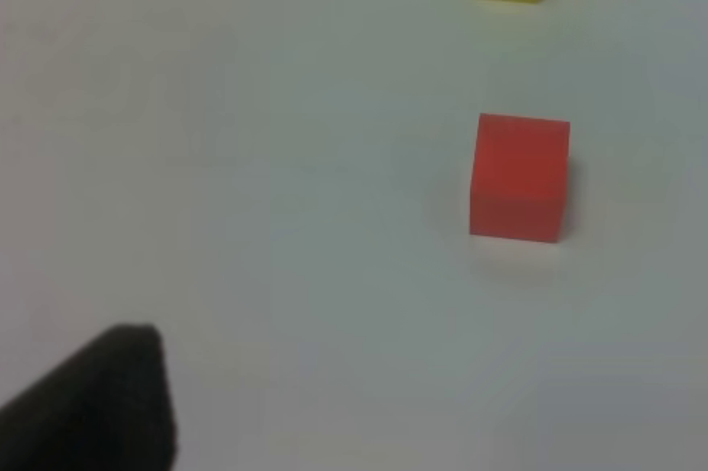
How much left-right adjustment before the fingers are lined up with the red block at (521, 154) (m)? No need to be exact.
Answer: right by 0.03 meters
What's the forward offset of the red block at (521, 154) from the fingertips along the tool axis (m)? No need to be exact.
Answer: 0.24 meters
